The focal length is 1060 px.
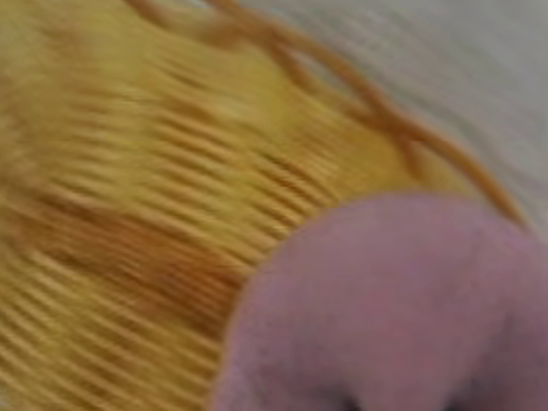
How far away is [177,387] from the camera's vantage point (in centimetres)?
21.6

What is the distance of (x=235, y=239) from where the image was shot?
0.726 ft

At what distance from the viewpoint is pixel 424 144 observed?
7.88 inches

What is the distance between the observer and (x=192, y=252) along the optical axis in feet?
0.731

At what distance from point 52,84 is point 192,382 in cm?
6.7

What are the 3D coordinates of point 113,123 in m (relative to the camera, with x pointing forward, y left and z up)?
(0.224, 0.032, 0.017)

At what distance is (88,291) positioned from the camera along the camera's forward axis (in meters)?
0.222

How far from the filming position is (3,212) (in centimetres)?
22.8

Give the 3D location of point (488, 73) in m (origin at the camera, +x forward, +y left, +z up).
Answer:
(0.220, -0.045, 0.028)

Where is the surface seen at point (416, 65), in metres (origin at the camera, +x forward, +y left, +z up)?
(0.222, -0.030, 0.030)

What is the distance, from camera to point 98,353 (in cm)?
21.8

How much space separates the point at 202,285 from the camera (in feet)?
0.729

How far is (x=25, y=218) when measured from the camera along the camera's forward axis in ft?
0.744
